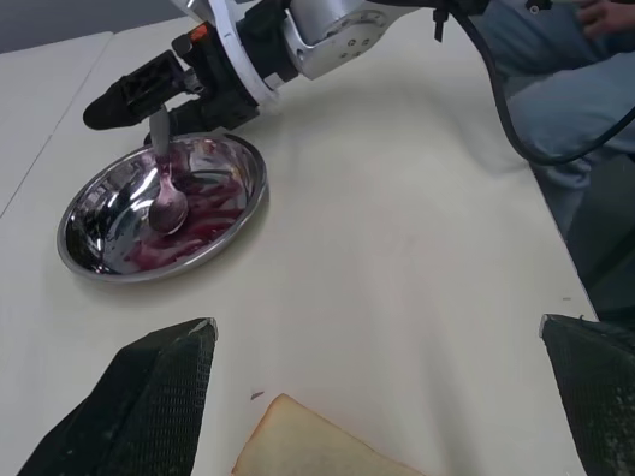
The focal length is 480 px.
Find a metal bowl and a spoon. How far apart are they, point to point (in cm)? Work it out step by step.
Metal bowl: at (107, 241), depth ≈ 31.2 cm
Spoon: at (168, 210), depth ≈ 31.8 cm
Offset in the image plane ≈ 4.4 cm
Depth offset = 31.8 - 31.2 = 0.6 cm
Straight-line distance = sqrt(offset in the image plane^2 + depth offset^2) = sqrt(4.4^2 + 0.6^2) = 4.4 cm
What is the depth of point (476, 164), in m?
0.307
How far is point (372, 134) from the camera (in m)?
0.344
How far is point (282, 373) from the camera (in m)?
0.233
